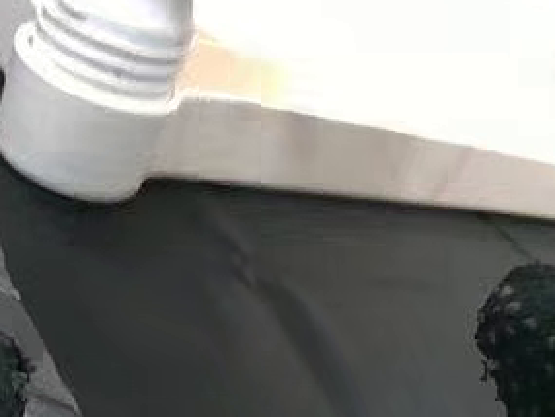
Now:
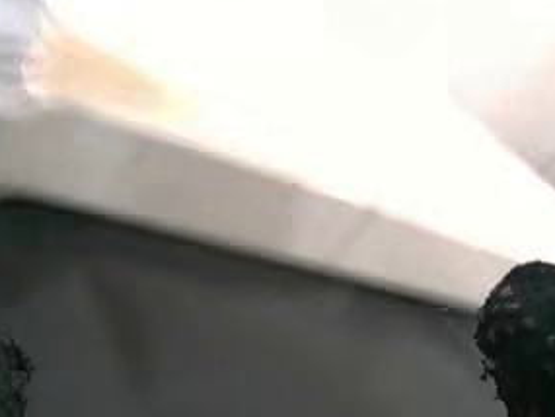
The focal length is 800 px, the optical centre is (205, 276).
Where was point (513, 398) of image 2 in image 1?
on the gripper
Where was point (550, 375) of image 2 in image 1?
on the gripper
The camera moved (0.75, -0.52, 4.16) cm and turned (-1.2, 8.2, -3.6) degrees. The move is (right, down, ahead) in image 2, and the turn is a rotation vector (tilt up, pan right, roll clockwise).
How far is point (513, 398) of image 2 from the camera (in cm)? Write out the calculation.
In image 1: it moves with the camera, so can't triangulate
Estimated depth ≈ 9.4 cm
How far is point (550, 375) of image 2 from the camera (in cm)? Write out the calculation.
In image 1: it moves with the camera, so can't triangulate
Estimated depth ≈ 8.5 cm
